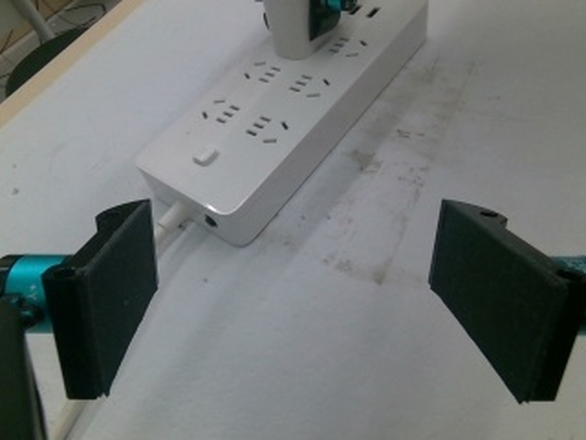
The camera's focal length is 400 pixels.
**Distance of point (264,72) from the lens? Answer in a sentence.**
The range from the camera to point (264,72) is 26.2 cm.

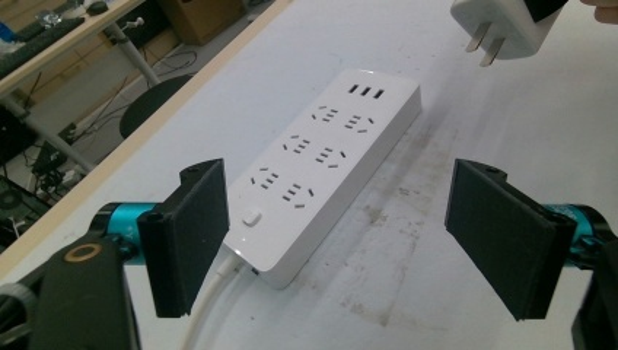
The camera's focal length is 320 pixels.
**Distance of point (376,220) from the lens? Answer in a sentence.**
The range from the camera to point (376,220) is 23.9 cm.

